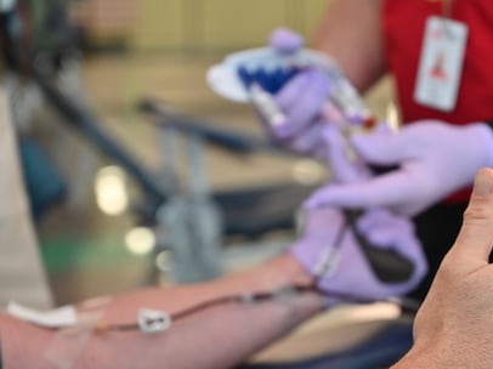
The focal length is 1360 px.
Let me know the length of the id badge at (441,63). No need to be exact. About 0.1 m.
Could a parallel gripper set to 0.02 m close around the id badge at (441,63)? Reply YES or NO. NO.
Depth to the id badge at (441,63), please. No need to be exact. About 1.4 m.
